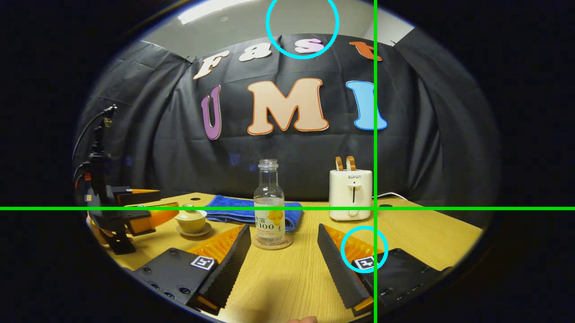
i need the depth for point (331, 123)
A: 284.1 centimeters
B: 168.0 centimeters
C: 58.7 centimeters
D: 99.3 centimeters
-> C
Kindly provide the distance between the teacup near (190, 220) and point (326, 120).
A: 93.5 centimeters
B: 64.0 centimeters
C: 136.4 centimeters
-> B
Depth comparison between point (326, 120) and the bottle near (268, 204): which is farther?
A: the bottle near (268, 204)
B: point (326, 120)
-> B
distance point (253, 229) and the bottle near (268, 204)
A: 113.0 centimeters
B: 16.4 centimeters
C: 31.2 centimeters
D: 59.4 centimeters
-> B
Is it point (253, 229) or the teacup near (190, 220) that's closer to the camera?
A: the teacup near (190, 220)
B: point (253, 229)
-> A
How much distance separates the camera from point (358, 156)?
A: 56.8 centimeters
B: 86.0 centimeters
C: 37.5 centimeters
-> A
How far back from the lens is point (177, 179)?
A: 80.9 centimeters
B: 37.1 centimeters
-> A
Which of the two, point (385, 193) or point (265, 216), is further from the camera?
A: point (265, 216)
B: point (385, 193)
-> B
